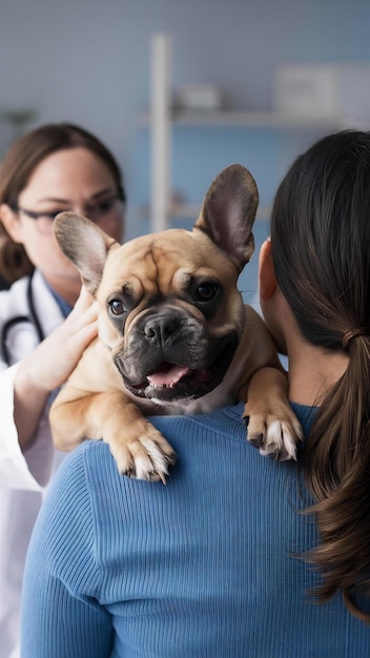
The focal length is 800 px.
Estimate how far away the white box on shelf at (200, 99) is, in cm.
444.5
